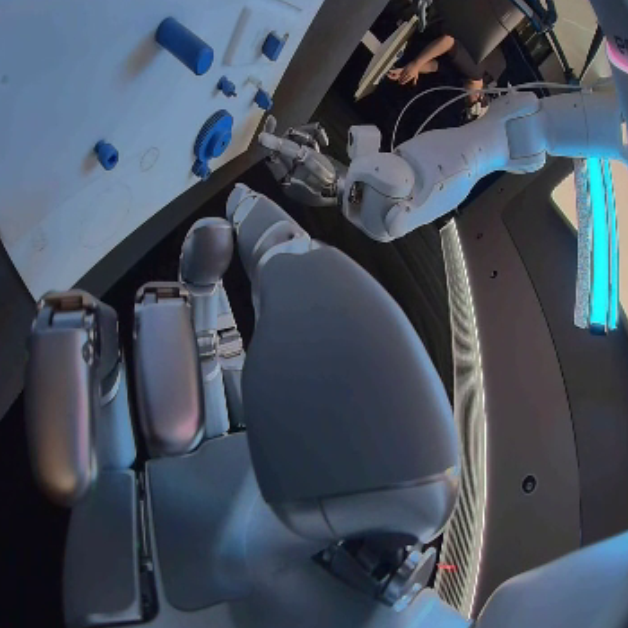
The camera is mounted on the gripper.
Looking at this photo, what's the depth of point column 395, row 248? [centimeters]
About 160.8 cm from the camera.
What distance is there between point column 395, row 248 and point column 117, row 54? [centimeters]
They're about 169.4 cm apart.
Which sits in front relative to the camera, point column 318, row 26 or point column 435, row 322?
Pretty sure it's point column 318, row 26.
